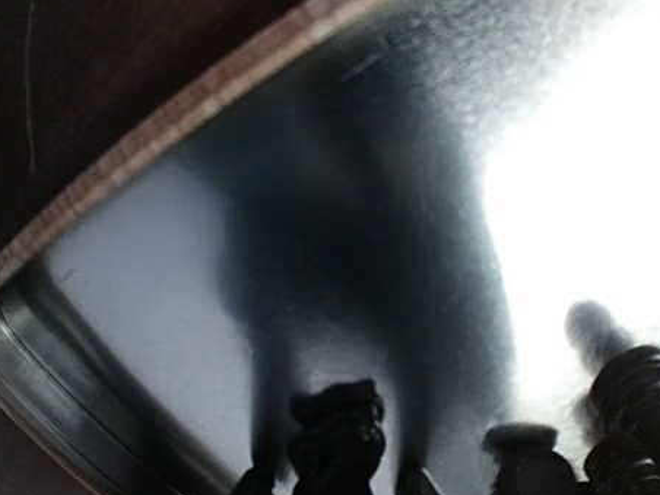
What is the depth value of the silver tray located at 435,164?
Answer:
Estimated at 65 mm.
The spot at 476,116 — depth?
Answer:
About 62 mm from the camera.
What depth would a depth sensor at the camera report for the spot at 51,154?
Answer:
Roughly 68 mm.
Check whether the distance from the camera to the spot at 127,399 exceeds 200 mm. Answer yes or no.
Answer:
No.
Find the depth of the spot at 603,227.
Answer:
It's roughly 68 mm from the lens.
